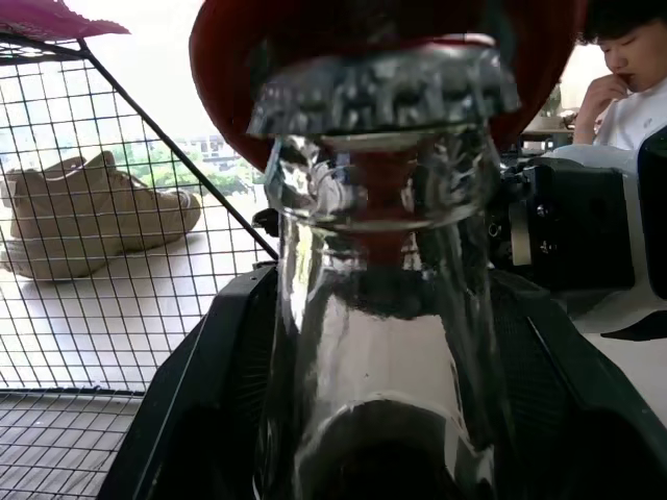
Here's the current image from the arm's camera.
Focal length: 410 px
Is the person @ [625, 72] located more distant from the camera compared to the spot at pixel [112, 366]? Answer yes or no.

yes

